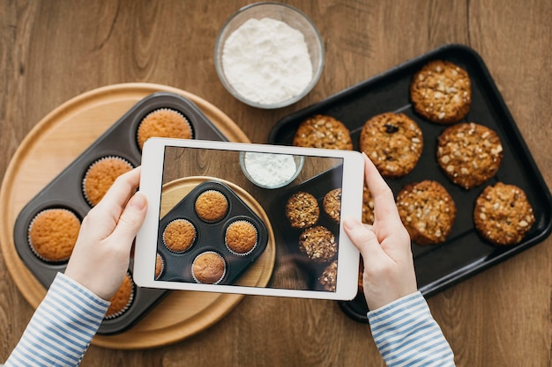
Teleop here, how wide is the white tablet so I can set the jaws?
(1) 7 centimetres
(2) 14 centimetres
2
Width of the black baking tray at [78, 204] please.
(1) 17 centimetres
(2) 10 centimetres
1
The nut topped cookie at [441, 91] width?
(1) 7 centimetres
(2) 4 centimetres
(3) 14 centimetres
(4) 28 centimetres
1
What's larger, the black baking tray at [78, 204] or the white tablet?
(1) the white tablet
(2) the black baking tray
2
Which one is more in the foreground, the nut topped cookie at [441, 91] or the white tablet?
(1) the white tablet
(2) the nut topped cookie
1
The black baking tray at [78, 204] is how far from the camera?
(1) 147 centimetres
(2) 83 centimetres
2
